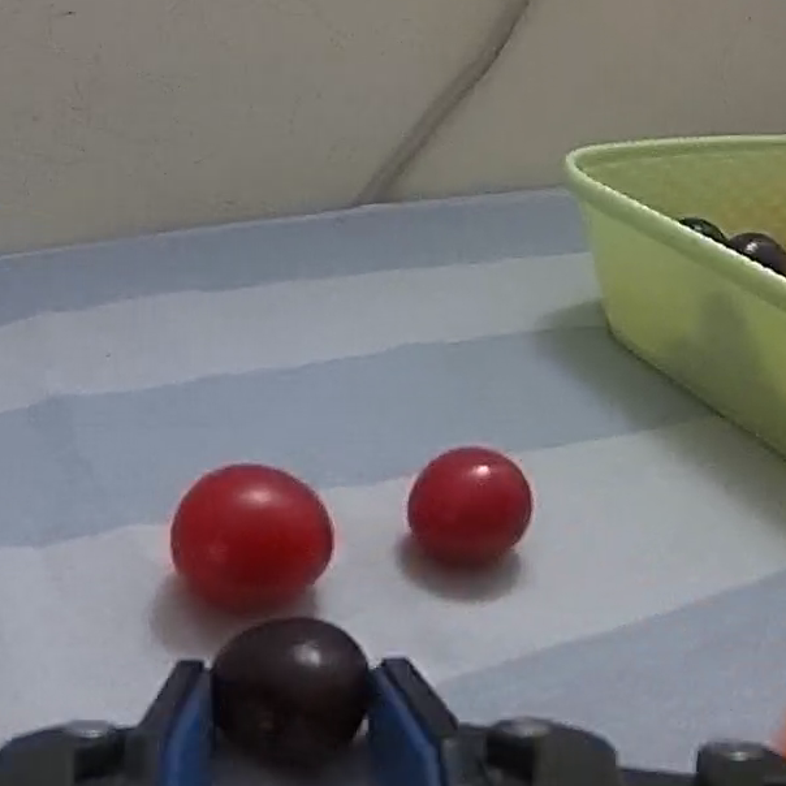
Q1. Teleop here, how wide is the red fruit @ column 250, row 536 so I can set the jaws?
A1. I'd estimate 2.9 centimetres.

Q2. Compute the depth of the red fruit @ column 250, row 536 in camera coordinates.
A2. 17.5 centimetres, roughly.

